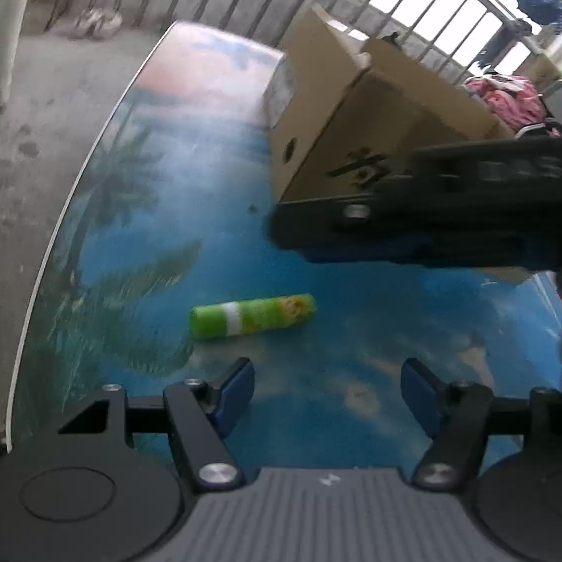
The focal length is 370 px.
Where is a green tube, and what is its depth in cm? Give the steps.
Position in the image: (246, 317)
Endpoints: (251, 300), (254, 332)
Size in the image = sqrt((254 - 251)**2 + (332 - 300)**2) = 32 px
Actual size ~ 1.6 cm
Distance from the camera = focal length * actual size / size in the image = 370 * 1.6 / 32 = 18.5 cm
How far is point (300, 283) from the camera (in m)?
0.227
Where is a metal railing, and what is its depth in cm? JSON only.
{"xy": [445, 20], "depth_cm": 165.3}
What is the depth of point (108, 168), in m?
0.198
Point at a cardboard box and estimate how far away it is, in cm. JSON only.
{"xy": [345, 110], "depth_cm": 20.2}
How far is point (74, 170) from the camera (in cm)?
73.2
